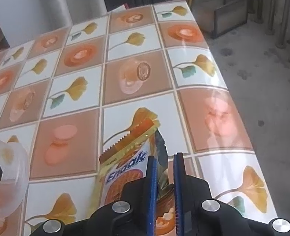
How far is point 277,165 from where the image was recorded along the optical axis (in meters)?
0.618

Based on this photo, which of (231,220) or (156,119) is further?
(156,119)

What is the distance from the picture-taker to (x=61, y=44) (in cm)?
40.6

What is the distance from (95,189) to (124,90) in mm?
132

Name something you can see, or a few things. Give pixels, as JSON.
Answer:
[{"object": "yellow snack wrapper", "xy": [126, 168]}]

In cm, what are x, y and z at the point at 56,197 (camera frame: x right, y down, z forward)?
(-8.9, 7.9, 20.5)

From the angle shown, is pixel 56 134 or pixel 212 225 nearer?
pixel 212 225

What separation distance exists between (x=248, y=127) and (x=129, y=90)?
1.946ft

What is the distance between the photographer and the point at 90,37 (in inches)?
15.67

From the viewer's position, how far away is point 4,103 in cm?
32.2

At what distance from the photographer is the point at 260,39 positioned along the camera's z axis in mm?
1052

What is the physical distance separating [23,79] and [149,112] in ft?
0.823

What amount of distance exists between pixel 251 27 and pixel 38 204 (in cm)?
134.1

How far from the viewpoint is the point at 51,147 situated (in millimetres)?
247

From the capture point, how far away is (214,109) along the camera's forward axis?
0.240 meters

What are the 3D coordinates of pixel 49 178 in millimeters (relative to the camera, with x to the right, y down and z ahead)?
(-103, 64, 221)

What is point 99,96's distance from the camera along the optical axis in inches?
11.22

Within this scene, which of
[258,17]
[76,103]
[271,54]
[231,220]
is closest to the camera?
[231,220]
